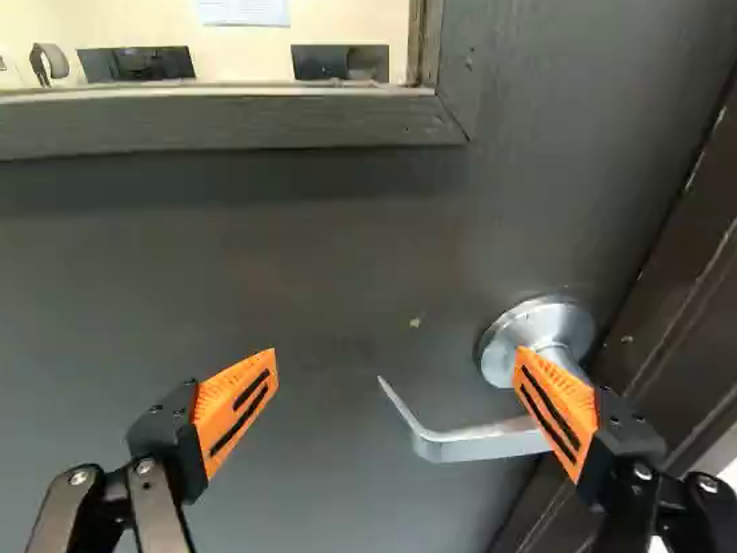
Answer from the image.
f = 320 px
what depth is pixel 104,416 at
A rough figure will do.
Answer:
Around 22cm
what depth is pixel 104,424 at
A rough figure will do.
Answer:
Around 22cm
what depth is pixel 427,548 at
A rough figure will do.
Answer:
Around 43cm
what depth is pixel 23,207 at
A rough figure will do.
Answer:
Around 15cm
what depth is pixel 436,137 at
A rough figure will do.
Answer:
Around 14cm
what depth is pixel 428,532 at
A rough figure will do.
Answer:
Around 40cm
